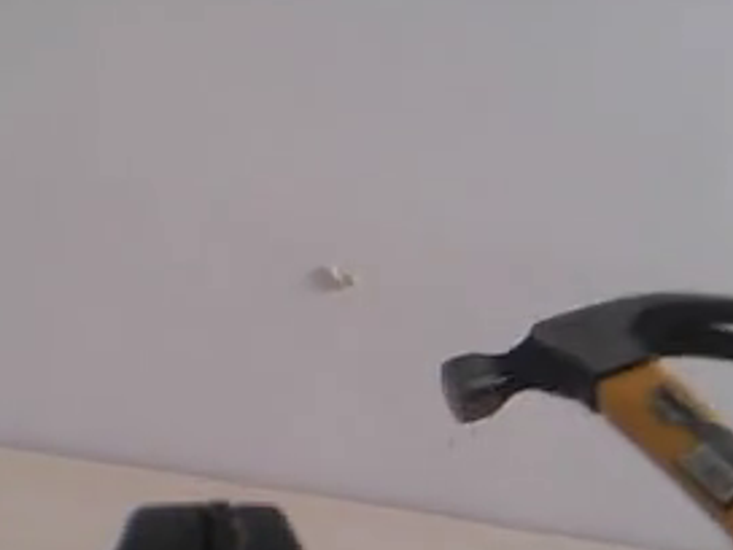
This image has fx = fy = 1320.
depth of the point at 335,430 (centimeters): 73.4
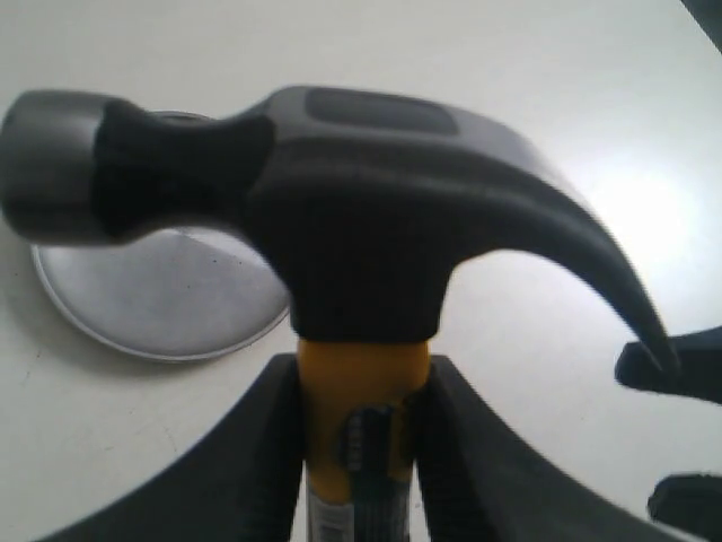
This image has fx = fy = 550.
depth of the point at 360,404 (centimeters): 9.8
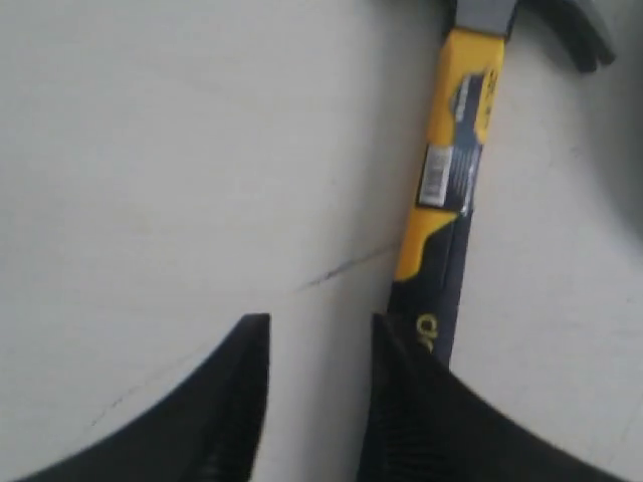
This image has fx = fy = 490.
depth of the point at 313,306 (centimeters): 21.6
